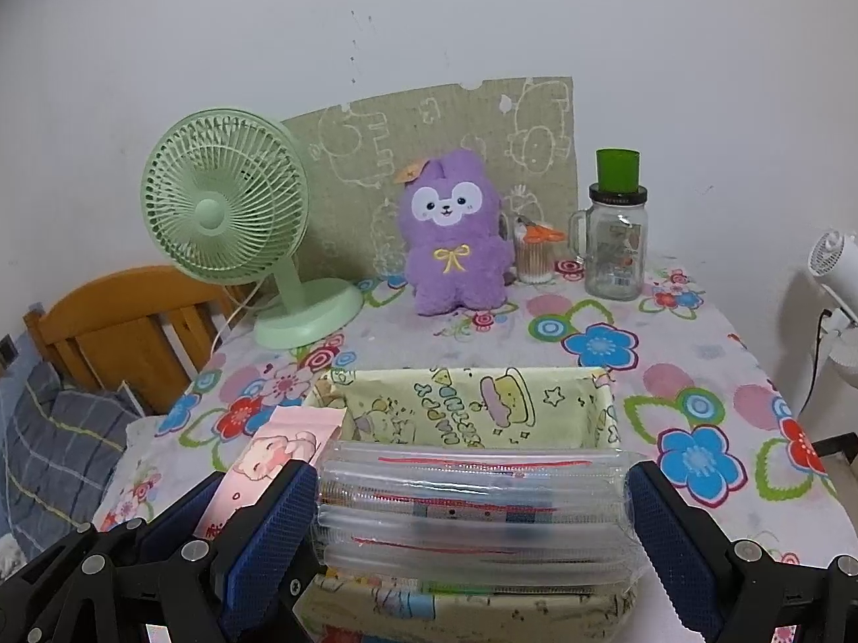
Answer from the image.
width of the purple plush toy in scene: 12.4 cm
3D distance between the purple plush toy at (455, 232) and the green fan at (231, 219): 26.2 cm
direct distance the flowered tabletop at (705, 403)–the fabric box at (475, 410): 22.3 cm
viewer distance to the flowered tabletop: 32.9 cm
